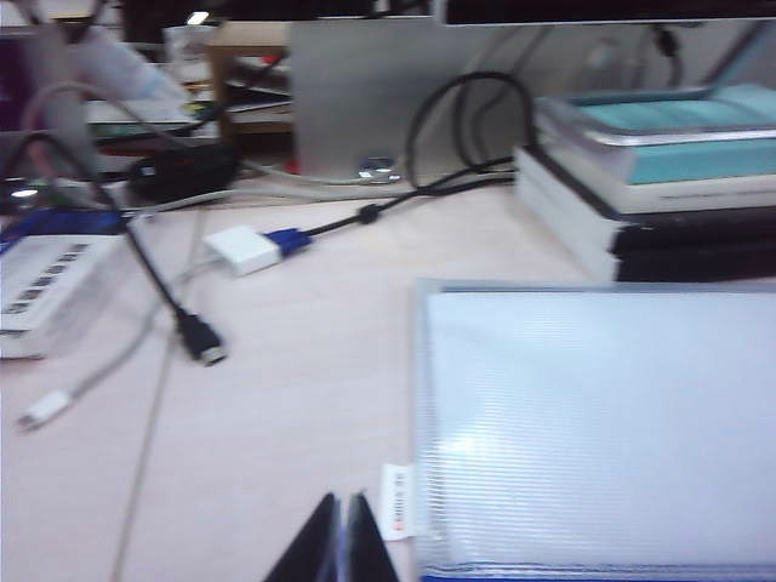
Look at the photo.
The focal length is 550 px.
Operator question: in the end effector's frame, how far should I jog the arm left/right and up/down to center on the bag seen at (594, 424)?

Move 11.6cm to the right and 13.2cm down.

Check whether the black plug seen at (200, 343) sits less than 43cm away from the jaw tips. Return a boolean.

True

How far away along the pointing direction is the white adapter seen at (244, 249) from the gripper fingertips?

34.8cm along the approach axis.

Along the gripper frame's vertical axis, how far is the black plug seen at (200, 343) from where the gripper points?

Move the gripper 11.9cm down.

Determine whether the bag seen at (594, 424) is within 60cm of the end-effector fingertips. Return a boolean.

True

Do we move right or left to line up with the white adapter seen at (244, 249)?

Hmm, left.

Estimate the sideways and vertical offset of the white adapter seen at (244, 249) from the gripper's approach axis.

Go 12.1cm to the left and 10.9cm down.

